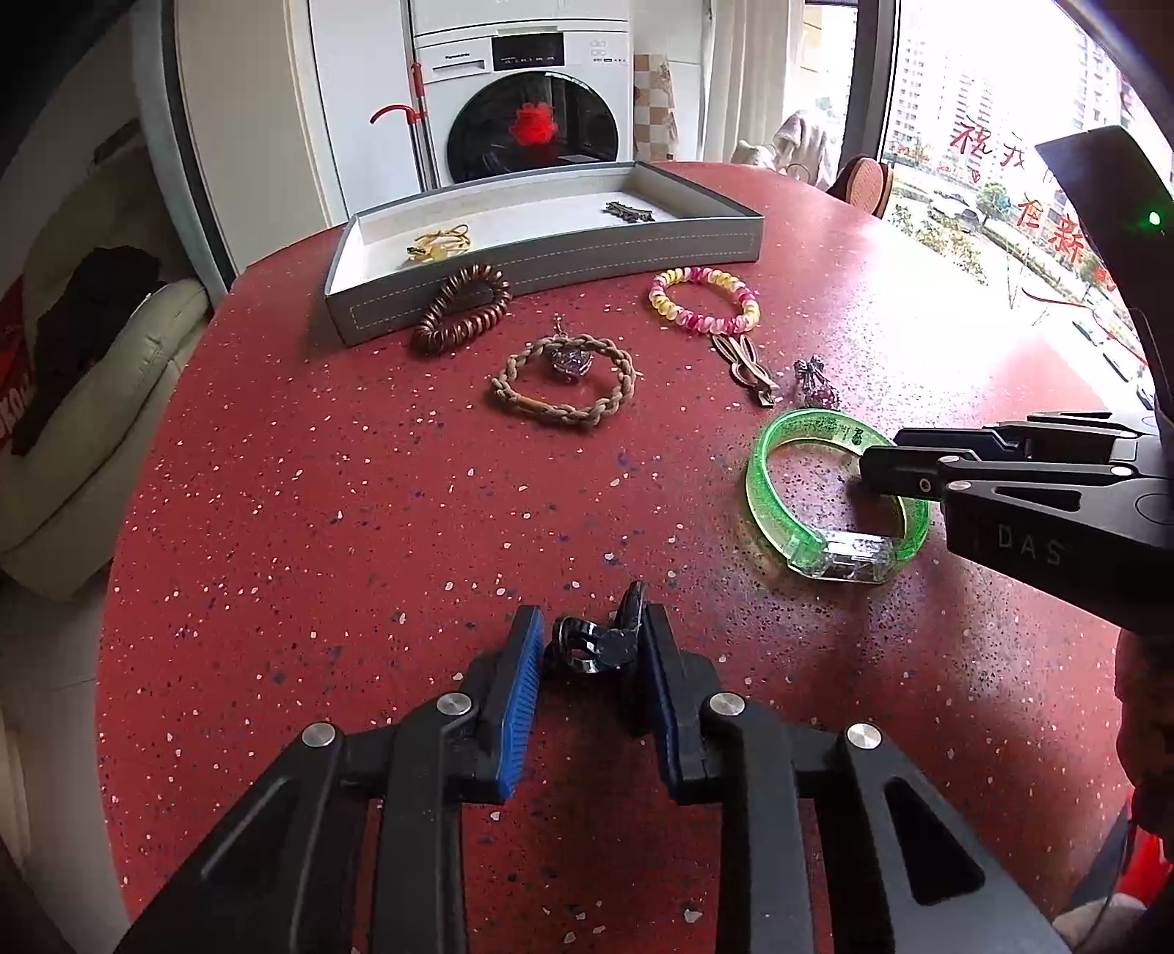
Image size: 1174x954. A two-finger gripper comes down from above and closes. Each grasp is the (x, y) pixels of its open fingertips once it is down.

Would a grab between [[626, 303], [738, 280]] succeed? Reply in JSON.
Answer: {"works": true}

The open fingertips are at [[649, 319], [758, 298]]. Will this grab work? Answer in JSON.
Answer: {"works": true}

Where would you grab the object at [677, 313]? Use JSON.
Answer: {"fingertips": [[637, 311], [757, 295]]}

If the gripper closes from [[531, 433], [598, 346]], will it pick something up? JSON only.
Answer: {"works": true}

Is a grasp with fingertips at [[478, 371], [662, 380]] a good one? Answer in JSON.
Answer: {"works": true}

